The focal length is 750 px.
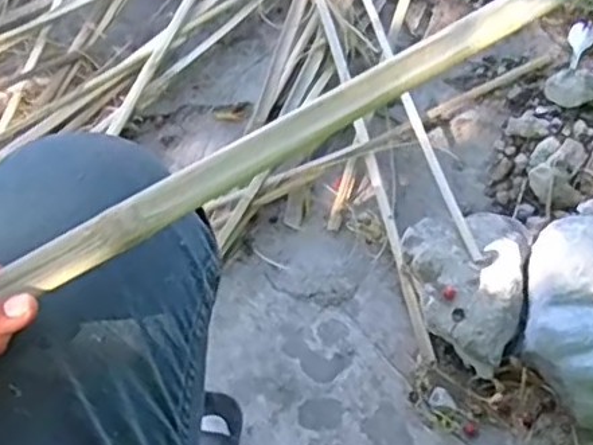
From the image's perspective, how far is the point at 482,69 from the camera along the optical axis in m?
1.065

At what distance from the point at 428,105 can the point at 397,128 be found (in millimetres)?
77

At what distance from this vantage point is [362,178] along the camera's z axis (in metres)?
0.964

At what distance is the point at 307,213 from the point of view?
960mm

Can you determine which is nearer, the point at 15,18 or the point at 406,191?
the point at 406,191

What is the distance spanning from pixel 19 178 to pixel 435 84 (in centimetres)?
70.3

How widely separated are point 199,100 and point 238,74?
0.226 feet

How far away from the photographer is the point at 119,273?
1.455 ft

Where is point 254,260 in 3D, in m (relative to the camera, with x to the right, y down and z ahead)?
(-0.051, 0.046, 0.922)

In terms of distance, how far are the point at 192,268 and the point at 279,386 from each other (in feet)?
1.216

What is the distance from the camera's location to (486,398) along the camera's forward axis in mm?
802

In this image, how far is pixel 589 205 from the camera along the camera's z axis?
910 millimetres

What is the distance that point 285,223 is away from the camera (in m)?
0.952

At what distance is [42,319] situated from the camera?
41.4 cm

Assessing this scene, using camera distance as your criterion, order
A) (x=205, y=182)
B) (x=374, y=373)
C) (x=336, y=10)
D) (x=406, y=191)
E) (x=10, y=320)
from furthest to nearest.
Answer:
(x=336, y=10) → (x=406, y=191) → (x=374, y=373) → (x=205, y=182) → (x=10, y=320)

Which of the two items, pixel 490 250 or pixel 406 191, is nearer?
pixel 490 250

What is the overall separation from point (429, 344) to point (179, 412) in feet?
1.481

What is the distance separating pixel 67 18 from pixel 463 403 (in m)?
0.780

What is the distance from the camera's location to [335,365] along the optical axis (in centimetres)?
83.8

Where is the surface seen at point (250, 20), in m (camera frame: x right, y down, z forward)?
(-0.066, -0.293, 1.100)

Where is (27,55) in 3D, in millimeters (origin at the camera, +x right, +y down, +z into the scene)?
(-378, -235, 1076)

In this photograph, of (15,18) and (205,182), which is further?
(15,18)

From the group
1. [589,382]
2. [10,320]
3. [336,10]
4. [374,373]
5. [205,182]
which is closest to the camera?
[10,320]
